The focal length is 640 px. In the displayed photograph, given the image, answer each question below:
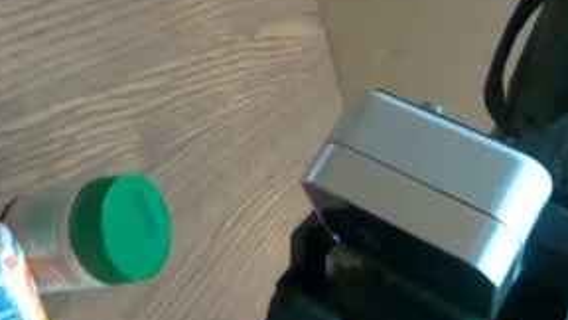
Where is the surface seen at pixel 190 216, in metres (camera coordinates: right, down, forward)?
(-0.085, 0.052, 0.590)

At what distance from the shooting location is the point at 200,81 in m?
0.644

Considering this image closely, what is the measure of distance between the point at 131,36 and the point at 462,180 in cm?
48.3

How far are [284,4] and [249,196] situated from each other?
0.992 ft

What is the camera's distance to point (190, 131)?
61.4 centimetres

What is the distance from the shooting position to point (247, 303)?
65.4cm

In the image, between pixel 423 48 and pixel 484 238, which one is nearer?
pixel 484 238

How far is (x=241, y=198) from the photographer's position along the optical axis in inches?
26.70

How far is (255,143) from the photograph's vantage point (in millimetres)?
727

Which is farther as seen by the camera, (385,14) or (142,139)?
(385,14)

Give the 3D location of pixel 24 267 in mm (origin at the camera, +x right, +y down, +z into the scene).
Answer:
(-145, 60, 362)

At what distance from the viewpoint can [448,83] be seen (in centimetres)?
93.1

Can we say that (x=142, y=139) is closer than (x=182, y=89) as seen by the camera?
Yes

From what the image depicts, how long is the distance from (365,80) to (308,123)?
0.476ft

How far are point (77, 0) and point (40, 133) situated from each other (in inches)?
4.75

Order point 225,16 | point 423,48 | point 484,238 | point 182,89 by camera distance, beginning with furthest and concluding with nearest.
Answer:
point 423,48 → point 225,16 → point 182,89 → point 484,238

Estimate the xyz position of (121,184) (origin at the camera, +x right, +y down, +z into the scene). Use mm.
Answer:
(-96, 15, 384)

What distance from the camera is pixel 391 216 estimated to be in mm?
118

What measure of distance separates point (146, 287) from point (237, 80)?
0.283 m

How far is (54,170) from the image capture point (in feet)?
1.479

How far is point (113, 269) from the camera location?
1.211 feet

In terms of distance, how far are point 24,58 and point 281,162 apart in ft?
1.270

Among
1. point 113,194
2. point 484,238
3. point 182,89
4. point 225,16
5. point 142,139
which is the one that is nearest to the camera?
point 484,238
